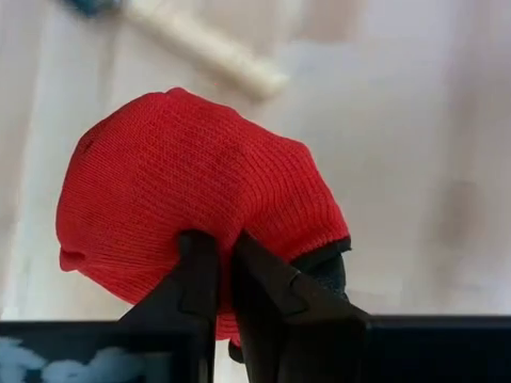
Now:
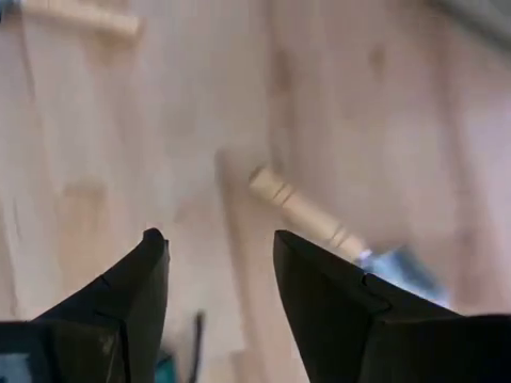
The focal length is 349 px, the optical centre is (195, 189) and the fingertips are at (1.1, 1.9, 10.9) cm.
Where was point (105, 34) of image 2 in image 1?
[225, 76]
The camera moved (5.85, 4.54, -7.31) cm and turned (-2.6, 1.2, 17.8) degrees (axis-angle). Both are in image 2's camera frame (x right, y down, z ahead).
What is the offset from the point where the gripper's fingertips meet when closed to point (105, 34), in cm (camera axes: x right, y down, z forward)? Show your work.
Match in image 1: (225, 76)
Lens distortion: small
Without the rotation = (225, 76) rotated by (2.6, -1.2, -17.8) degrees = (179, 56)
Disparity in x = 179 - 105 = 74 px
Pixels from centre = 179 - 195 = -16 px
Depth = (focal length * move right - pixels from centre * move ahead) / disparity = (349 * 5.85 - (-16) * (-7.31)) / 74 = (2041.65 - 116.96) / 74 = 1924.69 / 74 = 26.0 cm
Right of the camera ≈ -6.8 cm
Down from the camera ≈ -11.6 cm
From the fingertips = (right, down, depth) - fingertips = (-6.8, -11.6, 26.0) - (1.1, 1.9, 10.9) = (-7.9, -13.5, 15.1) cm
Between the fingers? no
